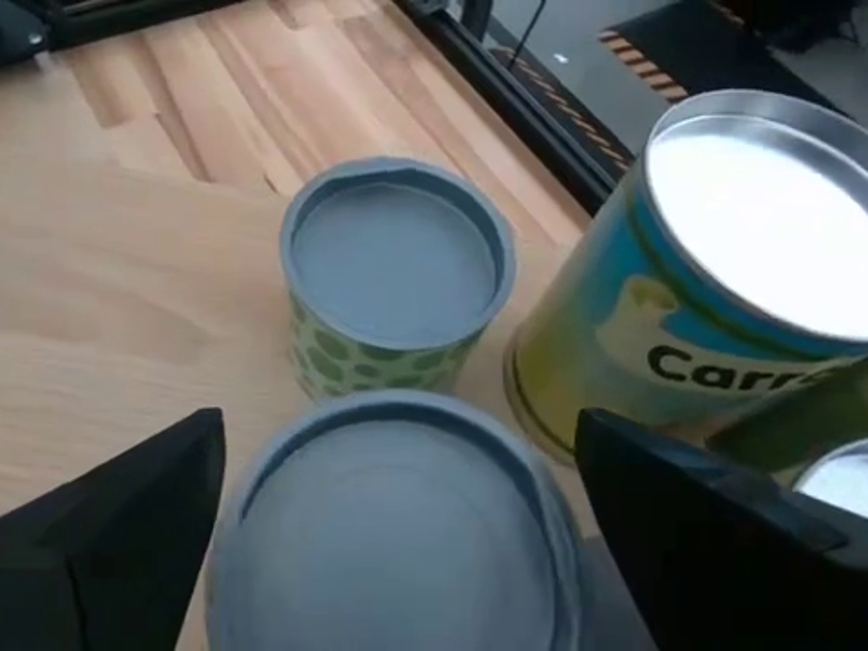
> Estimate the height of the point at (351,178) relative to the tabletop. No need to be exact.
It's 57 mm up.
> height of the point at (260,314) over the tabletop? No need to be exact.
Its height is 0 mm.
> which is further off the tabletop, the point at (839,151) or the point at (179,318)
It's the point at (839,151).
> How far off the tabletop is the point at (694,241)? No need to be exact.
It's 98 mm up.
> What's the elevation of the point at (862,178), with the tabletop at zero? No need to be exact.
It's 97 mm up.
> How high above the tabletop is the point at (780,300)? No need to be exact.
Its height is 97 mm.
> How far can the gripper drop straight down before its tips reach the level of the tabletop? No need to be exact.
The drop is 87 mm.
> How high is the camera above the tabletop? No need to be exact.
It's 191 mm up.
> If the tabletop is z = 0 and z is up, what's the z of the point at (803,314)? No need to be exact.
Its height is 97 mm.
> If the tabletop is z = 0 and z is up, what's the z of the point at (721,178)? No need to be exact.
Its height is 98 mm.
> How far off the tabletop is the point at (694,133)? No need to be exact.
Its height is 98 mm.
